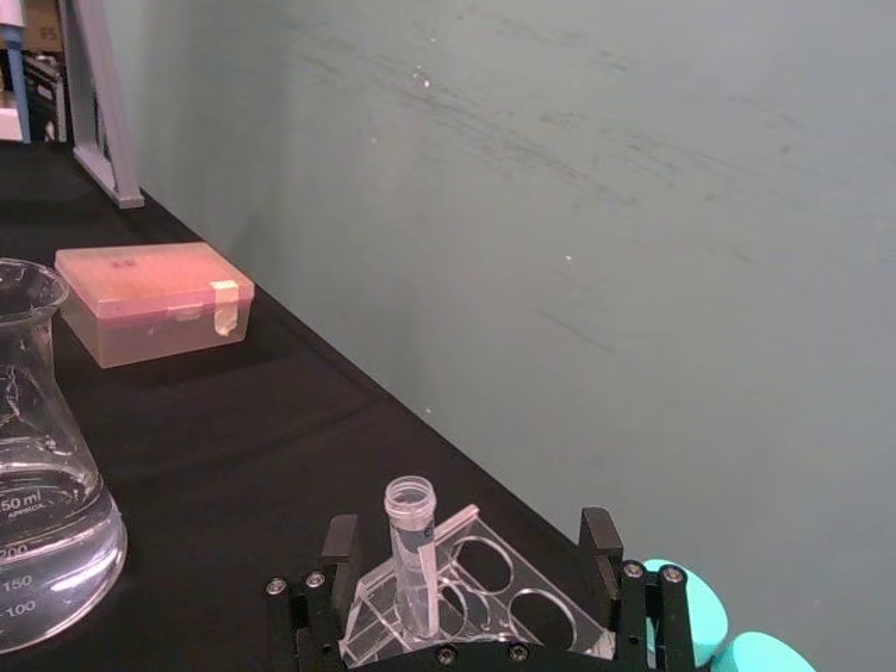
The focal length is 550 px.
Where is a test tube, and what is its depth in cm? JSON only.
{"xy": [409, 493], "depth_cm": 21.1}
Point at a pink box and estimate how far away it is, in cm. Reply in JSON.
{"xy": [144, 301], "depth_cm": 38.4}
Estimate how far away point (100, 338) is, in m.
0.37
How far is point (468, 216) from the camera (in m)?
0.80
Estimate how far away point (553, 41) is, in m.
0.67
